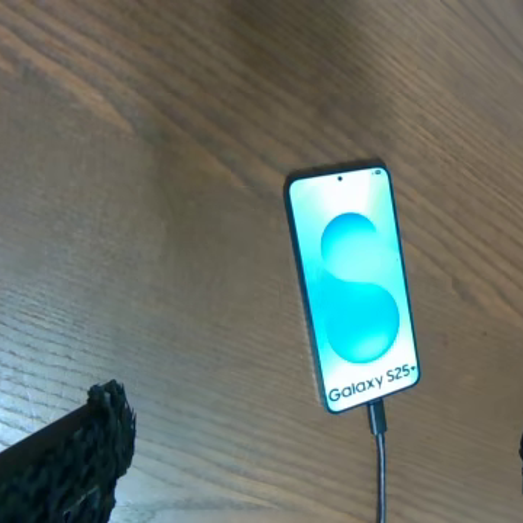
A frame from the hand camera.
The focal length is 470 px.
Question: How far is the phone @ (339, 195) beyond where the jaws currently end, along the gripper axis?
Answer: About 22.2 centimeters along the axis.

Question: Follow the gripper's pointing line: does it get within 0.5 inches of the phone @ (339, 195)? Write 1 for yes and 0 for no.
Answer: 0

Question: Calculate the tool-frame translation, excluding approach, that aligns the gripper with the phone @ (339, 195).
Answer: You'd move 0.8 centimeters right and 2.3 centimeters down.

